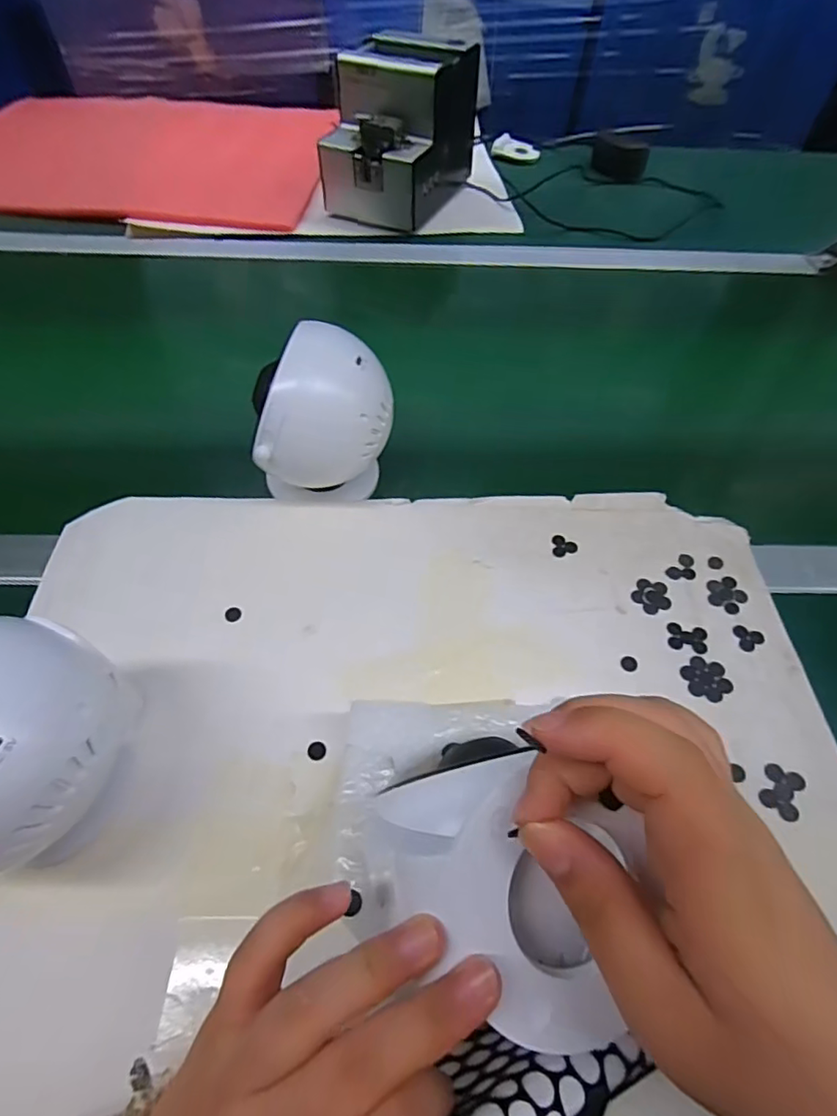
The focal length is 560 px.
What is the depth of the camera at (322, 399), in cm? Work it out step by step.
Opposite edges: (322, 322), (322, 500)
Physical size: about 12.2 cm
Size in pixels = 500 - 322 = 178 px
Distance = focal length * physical size / size in pixels = 560 * 12.2 / 178 = 38.4 cm
